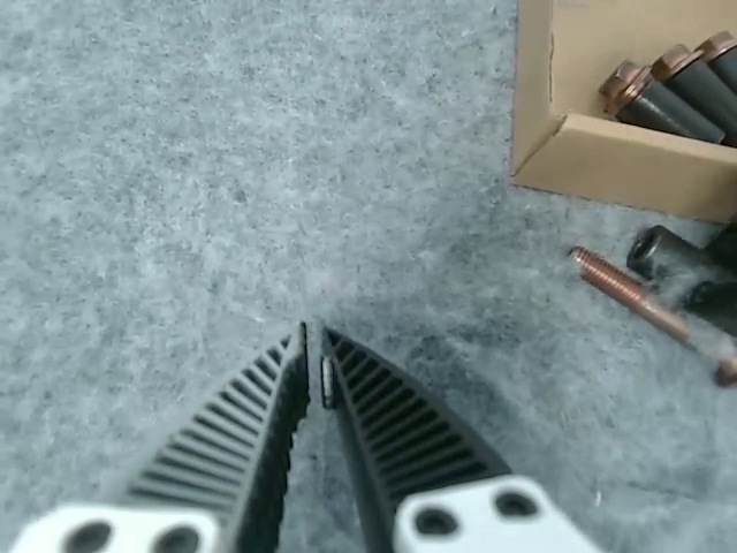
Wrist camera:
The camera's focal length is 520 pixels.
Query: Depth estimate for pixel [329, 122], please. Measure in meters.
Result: It's about 0.185 m away.
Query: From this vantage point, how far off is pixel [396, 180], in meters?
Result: Approximately 0.179 m.
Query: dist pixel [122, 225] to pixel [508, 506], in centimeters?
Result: About 14.2 cm apart.
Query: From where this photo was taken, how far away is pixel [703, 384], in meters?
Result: It's 0.162 m away.
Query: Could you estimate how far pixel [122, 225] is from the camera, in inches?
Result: That's 6.5 in.
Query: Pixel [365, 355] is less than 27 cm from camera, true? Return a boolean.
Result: True
